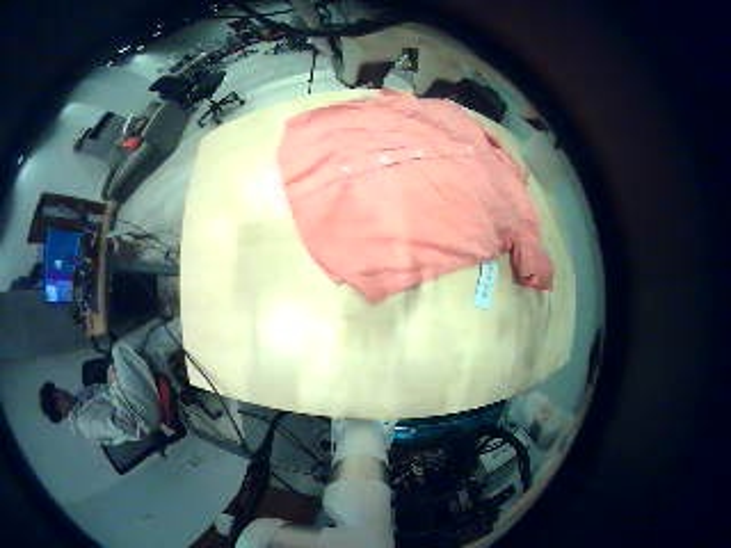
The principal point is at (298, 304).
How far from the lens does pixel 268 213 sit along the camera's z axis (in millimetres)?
298

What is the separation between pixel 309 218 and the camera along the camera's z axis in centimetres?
26.8

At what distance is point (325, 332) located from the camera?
0.277 meters

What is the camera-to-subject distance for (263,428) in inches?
20.14

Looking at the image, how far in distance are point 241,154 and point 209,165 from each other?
0.109 meters

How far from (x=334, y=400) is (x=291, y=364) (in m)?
0.103

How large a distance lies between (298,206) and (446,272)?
0.884ft

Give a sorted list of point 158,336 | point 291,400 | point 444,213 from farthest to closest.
point 158,336 > point 291,400 > point 444,213

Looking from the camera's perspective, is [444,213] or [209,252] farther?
[209,252]

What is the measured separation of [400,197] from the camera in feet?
0.728

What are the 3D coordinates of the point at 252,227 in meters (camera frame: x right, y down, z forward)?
(-0.090, -0.150, 0.309)

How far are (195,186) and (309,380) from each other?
21.80 inches

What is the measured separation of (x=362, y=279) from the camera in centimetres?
24.2

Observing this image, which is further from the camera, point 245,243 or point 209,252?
point 209,252

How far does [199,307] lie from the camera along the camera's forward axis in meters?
0.359

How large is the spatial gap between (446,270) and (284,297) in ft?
0.895

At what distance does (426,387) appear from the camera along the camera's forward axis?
0.229 metres

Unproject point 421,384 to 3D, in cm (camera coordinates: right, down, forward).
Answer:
(20.7, 13.7, 23.2)

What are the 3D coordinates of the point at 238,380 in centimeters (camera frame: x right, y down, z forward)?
(-12.8, 16.4, 33.6)

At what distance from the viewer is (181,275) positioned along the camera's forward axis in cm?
37.8

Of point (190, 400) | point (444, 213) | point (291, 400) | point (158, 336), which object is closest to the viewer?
point (444, 213)

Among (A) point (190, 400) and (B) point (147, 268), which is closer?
(B) point (147, 268)
